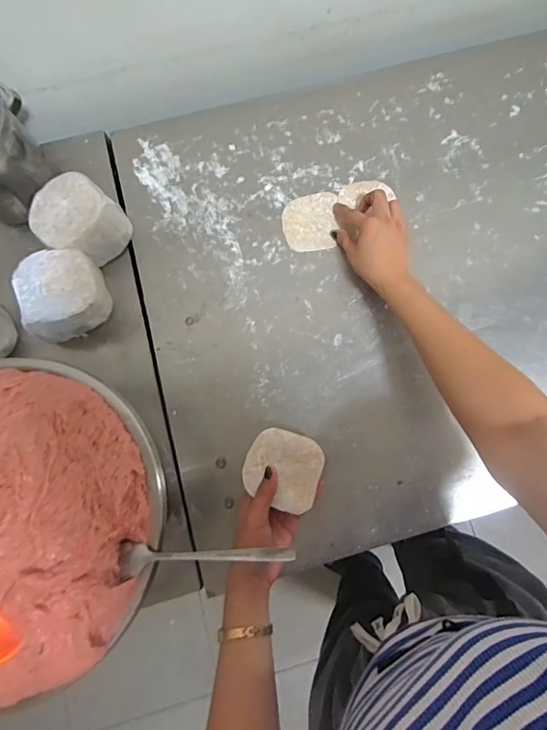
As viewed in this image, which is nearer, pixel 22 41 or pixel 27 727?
pixel 22 41

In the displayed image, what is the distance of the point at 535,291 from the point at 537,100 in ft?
0.934

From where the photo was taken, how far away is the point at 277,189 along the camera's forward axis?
572 mm

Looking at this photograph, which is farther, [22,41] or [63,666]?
[22,41]

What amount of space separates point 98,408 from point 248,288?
0.232m

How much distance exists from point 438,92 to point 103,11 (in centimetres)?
43.1

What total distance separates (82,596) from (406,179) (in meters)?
0.570

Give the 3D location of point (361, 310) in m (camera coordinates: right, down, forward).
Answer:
(0.117, -0.073, 0.540)

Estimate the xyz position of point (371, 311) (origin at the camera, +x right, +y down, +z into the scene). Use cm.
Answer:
(12.9, -7.1, 53.8)

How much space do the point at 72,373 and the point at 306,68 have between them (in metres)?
0.508

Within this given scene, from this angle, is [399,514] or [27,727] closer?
[399,514]

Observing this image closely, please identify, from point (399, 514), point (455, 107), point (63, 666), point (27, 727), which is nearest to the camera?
point (63, 666)

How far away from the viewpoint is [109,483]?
1.300 ft

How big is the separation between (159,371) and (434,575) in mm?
446

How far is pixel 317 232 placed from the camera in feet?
1.833

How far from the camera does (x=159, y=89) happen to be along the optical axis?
1.909 ft

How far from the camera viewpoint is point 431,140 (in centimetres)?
55.9

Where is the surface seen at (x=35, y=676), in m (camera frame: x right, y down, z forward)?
(-0.178, 0.237, 0.380)

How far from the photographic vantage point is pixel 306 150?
576 millimetres

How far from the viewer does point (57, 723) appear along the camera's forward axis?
4.228 ft

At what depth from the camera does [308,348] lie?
0.542 m

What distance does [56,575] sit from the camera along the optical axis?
0.357m

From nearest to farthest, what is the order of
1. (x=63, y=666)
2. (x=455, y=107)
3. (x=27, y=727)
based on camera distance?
1. (x=63, y=666)
2. (x=455, y=107)
3. (x=27, y=727)
